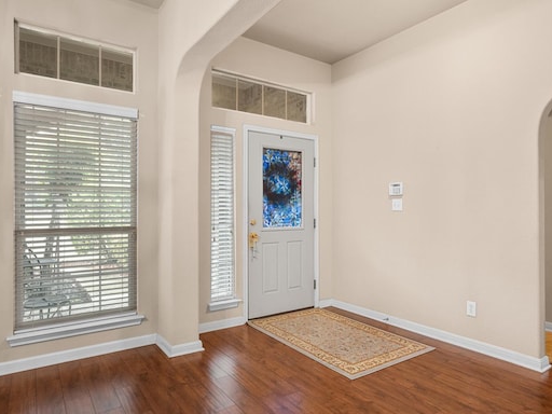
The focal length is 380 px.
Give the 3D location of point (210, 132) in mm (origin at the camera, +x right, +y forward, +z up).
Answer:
(-669, 3955, 775)

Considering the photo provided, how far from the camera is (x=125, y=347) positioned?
11.3 ft

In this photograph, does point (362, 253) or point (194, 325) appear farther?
point (362, 253)

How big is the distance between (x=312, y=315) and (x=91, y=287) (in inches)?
91.9

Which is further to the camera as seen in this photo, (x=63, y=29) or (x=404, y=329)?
(x=404, y=329)

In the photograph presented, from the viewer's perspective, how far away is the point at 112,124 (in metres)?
3.45

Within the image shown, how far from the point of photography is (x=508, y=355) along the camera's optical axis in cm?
300

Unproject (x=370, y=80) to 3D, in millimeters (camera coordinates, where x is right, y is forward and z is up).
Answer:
(1101, 4341, 1470)

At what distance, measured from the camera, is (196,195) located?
3.45 metres

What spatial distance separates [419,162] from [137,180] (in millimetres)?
2759

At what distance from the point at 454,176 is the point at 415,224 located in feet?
2.09

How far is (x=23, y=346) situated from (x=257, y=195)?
8.15ft

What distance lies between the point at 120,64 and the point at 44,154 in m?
1.06

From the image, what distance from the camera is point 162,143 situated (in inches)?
140

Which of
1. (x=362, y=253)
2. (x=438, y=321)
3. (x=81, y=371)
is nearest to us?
(x=81, y=371)

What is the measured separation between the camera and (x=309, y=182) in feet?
15.5

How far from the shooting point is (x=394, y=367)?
2.94 metres

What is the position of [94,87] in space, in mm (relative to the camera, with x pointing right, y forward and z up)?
(-1563, 3361, 1028)

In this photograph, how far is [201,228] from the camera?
388cm

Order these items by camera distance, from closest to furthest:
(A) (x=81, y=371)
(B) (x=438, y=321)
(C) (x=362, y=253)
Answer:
(A) (x=81, y=371) < (B) (x=438, y=321) < (C) (x=362, y=253)

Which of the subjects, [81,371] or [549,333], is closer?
[81,371]

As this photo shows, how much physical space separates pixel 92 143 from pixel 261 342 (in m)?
2.34

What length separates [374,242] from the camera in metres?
4.27
